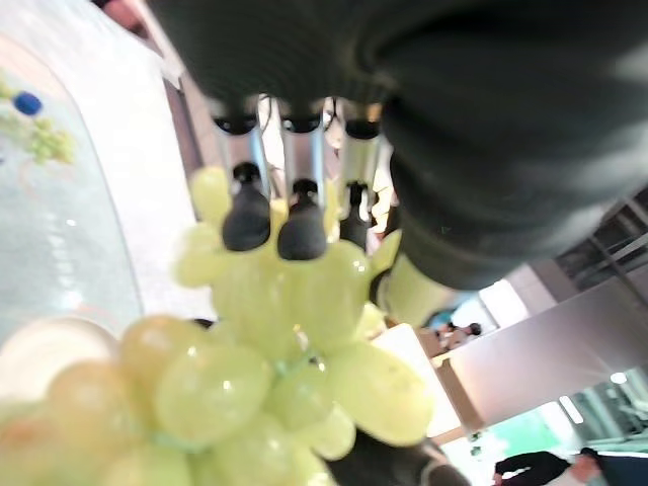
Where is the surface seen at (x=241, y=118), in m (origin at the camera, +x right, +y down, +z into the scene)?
(-0.025, -0.040, 0.091)

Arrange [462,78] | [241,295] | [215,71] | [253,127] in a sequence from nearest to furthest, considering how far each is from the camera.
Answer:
[462,78], [215,71], [253,127], [241,295]

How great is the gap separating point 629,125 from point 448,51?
0.087 ft

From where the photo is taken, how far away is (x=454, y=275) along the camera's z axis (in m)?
0.076

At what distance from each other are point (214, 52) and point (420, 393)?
106 millimetres

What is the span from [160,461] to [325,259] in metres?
0.088

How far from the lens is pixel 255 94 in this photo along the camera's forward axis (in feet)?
0.256

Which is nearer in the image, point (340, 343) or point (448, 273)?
point (448, 273)

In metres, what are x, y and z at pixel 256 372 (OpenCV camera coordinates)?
(-0.027, 0.042, 0.118)

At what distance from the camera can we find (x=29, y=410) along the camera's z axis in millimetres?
91

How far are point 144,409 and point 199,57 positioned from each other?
0.106m

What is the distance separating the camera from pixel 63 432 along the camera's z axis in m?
0.083

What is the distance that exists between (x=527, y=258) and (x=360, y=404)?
70 millimetres

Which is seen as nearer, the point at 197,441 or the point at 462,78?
the point at 462,78

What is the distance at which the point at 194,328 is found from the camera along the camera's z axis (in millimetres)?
115

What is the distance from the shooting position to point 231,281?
133 mm

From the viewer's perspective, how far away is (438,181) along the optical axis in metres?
0.059

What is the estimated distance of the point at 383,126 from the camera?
6.8cm

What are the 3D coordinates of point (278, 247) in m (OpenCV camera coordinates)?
(-0.018, -0.004, 0.109)

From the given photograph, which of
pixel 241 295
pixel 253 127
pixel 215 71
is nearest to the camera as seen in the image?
pixel 215 71

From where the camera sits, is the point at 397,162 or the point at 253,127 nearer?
the point at 397,162

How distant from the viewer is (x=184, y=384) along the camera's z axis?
10.2cm

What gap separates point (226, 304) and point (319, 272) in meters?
0.044
